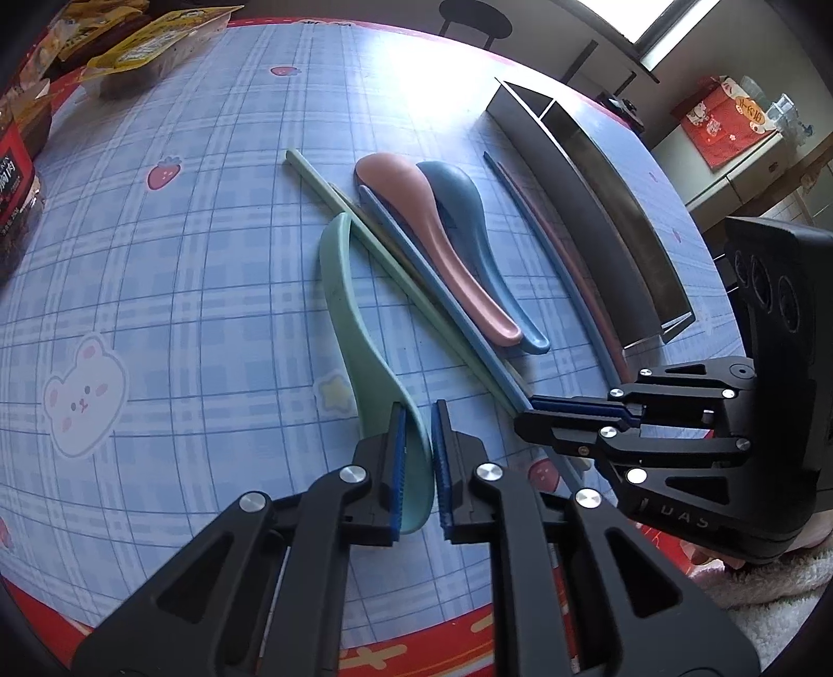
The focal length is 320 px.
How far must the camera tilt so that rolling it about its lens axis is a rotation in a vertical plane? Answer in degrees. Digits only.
63
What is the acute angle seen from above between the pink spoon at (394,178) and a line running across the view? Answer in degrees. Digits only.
53
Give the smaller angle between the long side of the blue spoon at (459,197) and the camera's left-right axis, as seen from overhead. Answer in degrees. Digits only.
67
